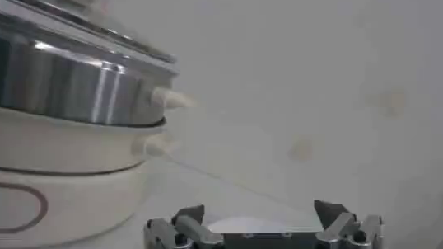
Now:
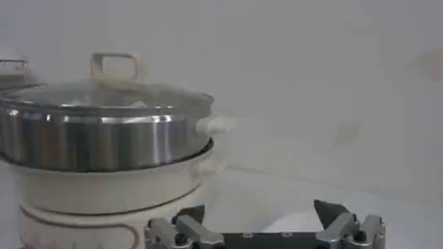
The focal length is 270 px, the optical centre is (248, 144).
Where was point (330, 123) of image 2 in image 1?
[287, 136]
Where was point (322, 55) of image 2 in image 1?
[292, 68]
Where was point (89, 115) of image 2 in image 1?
[17, 31]
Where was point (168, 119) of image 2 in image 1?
[121, 72]
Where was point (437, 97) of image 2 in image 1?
[387, 132]
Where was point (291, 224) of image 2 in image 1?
[233, 228]
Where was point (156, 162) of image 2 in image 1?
[94, 119]
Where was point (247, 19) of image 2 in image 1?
[227, 13]
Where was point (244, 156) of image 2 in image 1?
[192, 153]
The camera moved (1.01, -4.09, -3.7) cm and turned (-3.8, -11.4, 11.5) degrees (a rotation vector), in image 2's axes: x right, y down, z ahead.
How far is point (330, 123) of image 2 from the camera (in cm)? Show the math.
Same point in image 1: (287, 136)
Lens distortion: small
Without the rotation = (287, 136) rotated by (3.8, 11.4, -11.5) degrees = (340, 104)
Parallax in y = 104 - 123 = -19 px
Pixels from centre = 104 - 144 = -40 px
Depth = (focal length × move down - pixels from centre × move ahead) / parallax = (270 × (-4.09) - (-40) × (-3.7)) / (-19) = (-1104.3 - 148) / (-19) = -1252.3 / (-19) = 65.9 cm
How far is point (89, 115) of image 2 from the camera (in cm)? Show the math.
Same point in image 1: (17, 31)
Lens distortion: small
Without the rotation = (17, 31) rotated by (3.8, 11.4, -11.5) degrees = (77, 65)
Parallax in y = 65 - 115 = -50 px
Pixels from centre = 65 - 144 = -79 px
Depth = (focal length × move down - pixels from centre × move ahead) / parallax = (270 × (-4.09) - (-79) × (-3.7)) / (-50) = (-1104.3 - 292.3) / (-50) = -1396.6 / (-50) = 27.9 cm
